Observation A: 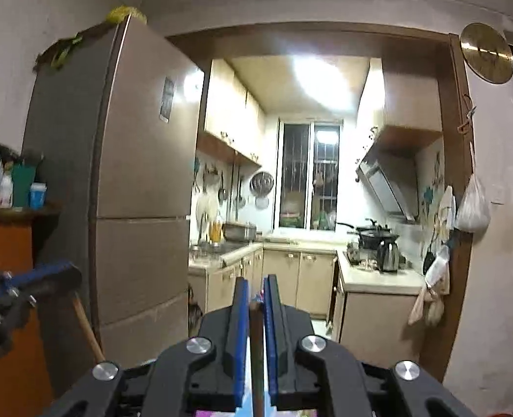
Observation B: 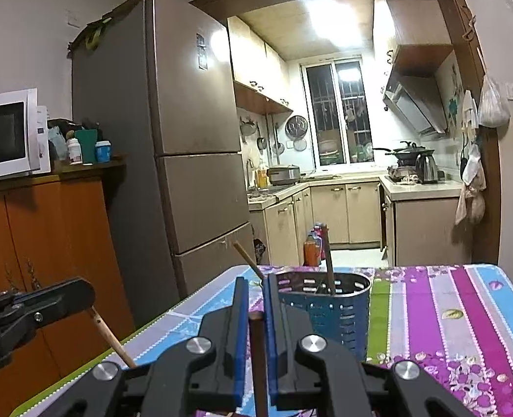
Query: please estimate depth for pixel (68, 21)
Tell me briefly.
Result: About 1.12 m.
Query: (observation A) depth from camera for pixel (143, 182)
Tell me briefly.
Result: 1.02 m from the camera.
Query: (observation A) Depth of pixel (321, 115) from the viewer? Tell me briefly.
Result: I'd say 3.51 m.
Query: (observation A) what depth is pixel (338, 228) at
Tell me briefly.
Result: Close to 3.47 m.
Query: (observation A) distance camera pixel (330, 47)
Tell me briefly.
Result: Its depth is about 1.48 m.
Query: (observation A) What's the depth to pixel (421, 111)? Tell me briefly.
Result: Estimated at 1.46 m.
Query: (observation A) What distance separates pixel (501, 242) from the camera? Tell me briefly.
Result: It's about 1.09 m away.
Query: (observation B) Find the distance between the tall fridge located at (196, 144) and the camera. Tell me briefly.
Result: Around 1.16 m.
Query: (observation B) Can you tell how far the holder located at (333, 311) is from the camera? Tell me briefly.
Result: 0.35 m or so.
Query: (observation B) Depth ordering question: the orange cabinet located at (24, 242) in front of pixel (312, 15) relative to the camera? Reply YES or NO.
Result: YES
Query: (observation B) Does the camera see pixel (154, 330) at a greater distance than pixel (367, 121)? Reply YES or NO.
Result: NO
